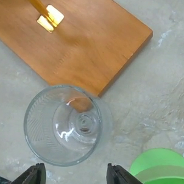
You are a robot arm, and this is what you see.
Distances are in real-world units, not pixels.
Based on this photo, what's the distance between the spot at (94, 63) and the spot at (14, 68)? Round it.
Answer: 4 in
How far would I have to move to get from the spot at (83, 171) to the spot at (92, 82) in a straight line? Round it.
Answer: 4 in
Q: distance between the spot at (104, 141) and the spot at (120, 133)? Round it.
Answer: 1 in
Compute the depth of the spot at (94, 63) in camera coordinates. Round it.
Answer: 12 in
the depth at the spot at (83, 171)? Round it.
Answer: 13 in
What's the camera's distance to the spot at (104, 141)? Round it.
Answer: 13 in
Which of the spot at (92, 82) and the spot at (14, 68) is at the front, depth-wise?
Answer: the spot at (92, 82)
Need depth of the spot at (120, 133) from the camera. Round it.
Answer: 12 in
